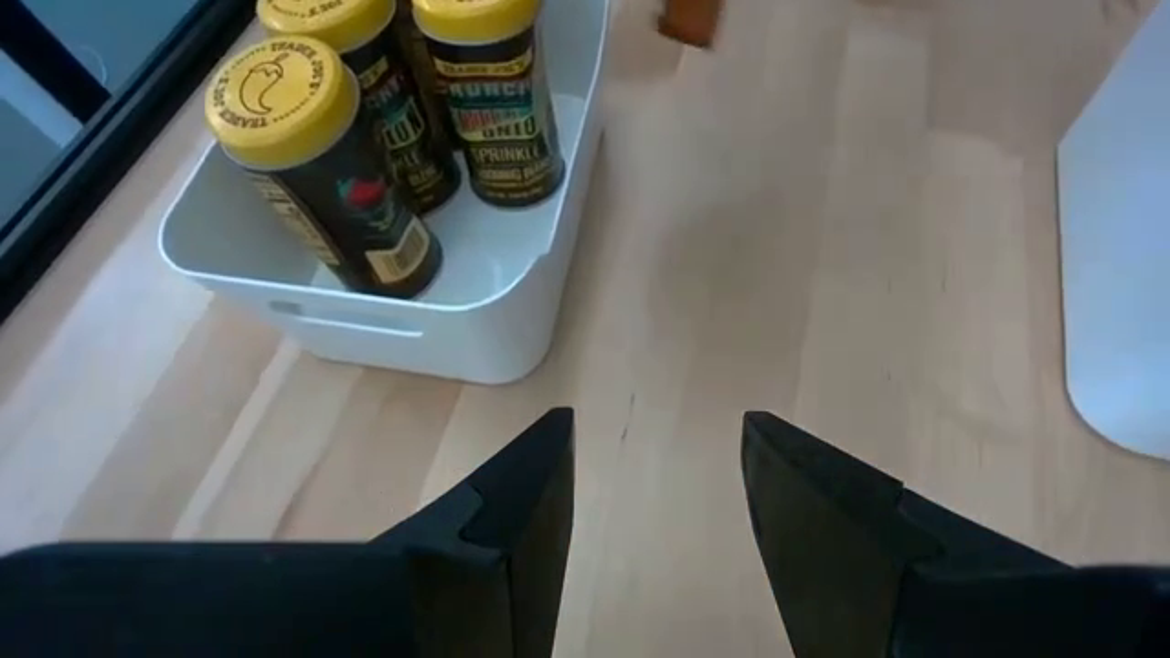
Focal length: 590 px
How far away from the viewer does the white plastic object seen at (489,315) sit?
about 194 mm
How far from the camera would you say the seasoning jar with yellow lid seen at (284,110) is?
about 187 mm
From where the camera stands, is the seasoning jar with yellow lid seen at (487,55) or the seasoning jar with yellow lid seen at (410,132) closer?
the seasoning jar with yellow lid seen at (487,55)
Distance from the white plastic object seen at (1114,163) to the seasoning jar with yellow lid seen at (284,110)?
about 323 mm
